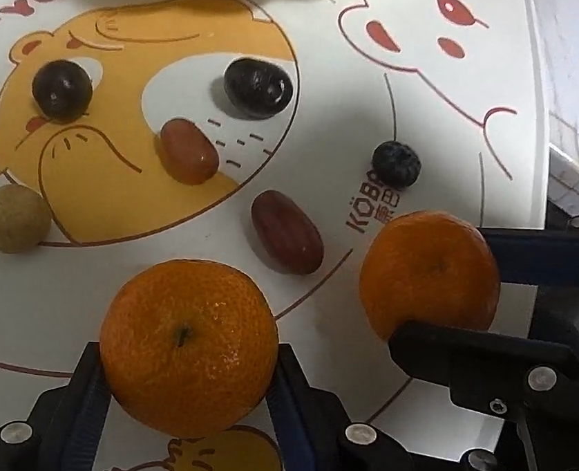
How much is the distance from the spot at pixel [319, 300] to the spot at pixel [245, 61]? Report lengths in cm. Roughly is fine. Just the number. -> 10
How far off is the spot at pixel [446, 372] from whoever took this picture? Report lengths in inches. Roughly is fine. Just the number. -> 4
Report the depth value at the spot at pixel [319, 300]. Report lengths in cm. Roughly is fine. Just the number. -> 15
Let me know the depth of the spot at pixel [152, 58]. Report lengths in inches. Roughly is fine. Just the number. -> 8
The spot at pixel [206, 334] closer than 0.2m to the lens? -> Yep.
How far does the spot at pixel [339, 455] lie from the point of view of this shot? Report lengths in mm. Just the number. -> 75
